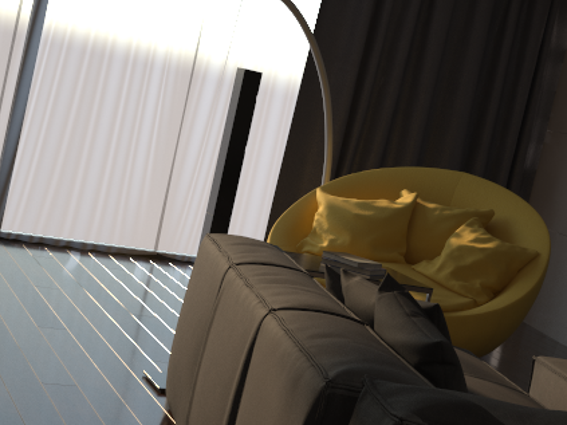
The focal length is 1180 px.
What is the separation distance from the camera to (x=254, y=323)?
10.3ft

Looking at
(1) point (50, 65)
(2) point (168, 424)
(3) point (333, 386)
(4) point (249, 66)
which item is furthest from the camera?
(4) point (249, 66)

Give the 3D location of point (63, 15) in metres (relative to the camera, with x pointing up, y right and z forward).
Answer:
(1.17, -1.28, 7.36)

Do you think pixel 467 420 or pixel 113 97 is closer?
pixel 467 420

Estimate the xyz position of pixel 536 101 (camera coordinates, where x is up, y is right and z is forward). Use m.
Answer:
(0.81, 1.83, 8.44)

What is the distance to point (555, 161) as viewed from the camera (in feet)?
27.3

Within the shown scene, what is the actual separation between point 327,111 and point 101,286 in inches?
63.4

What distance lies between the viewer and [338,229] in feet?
20.7

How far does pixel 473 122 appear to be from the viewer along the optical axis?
8.41 meters

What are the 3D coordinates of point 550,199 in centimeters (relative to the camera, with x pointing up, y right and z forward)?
(9, 190, 830)

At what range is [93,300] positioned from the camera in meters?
6.15

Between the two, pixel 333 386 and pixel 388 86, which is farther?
pixel 388 86

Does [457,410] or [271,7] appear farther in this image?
[271,7]

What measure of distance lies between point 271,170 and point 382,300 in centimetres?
509

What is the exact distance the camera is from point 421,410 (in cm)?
213

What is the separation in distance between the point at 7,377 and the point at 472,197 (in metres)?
3.02

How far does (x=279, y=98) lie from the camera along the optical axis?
8.02 metres

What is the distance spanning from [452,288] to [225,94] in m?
2.55

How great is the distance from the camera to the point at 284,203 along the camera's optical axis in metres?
7.77

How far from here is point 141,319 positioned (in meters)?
5.91

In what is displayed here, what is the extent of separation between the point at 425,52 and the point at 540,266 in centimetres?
248

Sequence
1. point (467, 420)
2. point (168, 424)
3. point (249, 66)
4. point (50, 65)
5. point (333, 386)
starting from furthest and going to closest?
point (249, 66) > point (50, 65) > point (168, 424) > point (333, 386) > point (467, 420)

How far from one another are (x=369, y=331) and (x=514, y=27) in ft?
18.5
